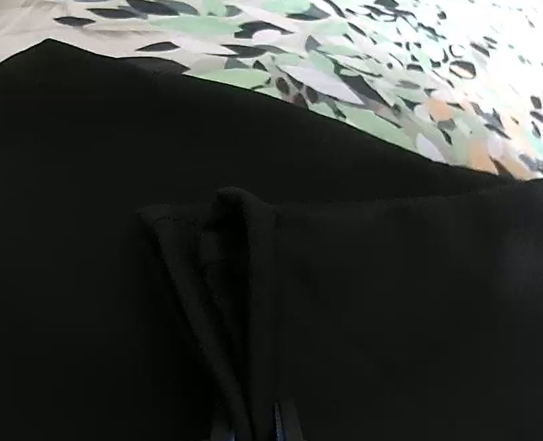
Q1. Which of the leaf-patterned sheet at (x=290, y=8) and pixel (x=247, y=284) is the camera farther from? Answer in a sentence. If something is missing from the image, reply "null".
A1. The leaf-patterned sheet at (x=290, y=8) is farther.

